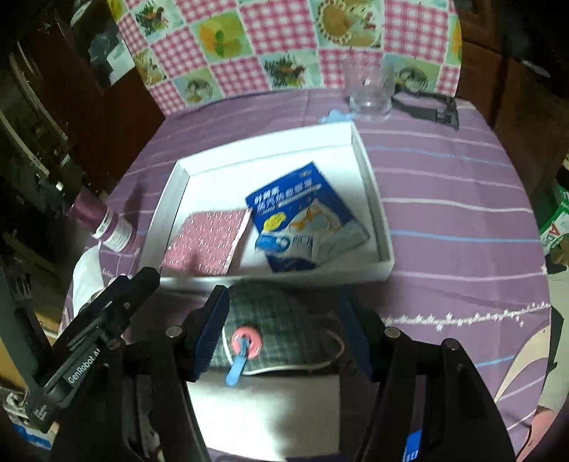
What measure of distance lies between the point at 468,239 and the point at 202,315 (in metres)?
0.247

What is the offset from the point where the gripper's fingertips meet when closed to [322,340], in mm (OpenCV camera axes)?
(29, 42, 17)

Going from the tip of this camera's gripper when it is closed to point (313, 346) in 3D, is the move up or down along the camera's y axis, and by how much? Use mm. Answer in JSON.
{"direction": "down", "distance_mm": 43}

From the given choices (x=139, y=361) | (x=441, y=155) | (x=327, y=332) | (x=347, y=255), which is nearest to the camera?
(x=139, y=361)

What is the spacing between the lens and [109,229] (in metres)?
0.263

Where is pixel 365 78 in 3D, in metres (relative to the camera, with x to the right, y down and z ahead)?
(0.119, -0.220, 0.234)

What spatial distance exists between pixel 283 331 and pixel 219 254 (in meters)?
0.101

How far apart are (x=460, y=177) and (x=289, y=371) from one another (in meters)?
0.288

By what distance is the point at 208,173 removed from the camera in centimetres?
32.4

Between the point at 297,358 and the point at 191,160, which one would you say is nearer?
the point at 297,358

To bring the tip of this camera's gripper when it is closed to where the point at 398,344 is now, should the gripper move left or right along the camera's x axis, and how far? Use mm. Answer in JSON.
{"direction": "right", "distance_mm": 43}

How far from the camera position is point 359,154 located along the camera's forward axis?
0.237 m

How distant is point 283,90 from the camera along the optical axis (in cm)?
42.0

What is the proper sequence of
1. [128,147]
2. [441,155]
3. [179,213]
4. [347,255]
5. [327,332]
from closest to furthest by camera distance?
1. [327,332]
2. [347,255]
3. [441,155]
4. [179,213]
5. [128,147]

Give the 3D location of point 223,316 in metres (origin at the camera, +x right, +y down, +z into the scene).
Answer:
(-0.029, 0.042, 0.103)

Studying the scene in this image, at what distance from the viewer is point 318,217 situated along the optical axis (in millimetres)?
223

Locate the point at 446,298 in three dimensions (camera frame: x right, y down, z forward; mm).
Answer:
(150, 58, 151)

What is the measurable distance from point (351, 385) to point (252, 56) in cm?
54.2

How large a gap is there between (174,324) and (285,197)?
0.643ft

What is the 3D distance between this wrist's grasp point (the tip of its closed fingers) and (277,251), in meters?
0.087

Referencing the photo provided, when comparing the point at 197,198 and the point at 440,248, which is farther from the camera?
the point at 197,198

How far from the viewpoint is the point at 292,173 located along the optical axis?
0.267 metres

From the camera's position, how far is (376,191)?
183 millimetres

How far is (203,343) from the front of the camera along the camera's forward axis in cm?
7.6

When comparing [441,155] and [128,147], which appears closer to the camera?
[441,155]

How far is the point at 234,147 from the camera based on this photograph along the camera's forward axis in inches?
11.28

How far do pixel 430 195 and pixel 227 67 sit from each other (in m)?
0.469
